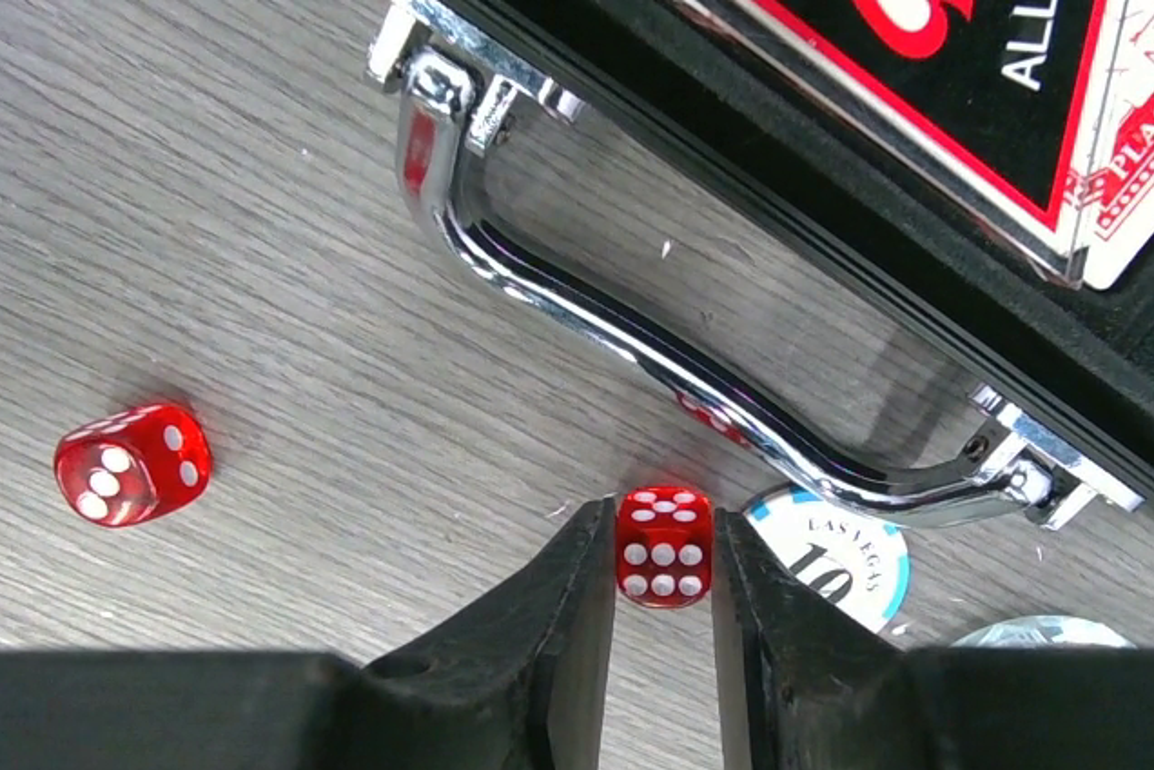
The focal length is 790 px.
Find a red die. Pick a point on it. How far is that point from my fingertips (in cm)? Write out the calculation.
Where the fingertips would meet: pixel (659, 527), depth ≈ 14.9 cm
Red die: pixel (135, 458), depth ≈ 13.6 cm
Forward = object depth - fingertip depth = 13.6 - 14.9 = -1.3 cm
Right of the fingertips ≈ -9.2 cm
Down from the fingertips ≈ -1.3 cm
Straight-line distance = √(forward² + right² + down²) = √((-1.3)² + (-9.2)² + (-1.3)²) = 9.4 cm
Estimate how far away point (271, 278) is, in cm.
14.2
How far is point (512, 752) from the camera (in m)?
0.062
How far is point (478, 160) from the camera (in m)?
0.127
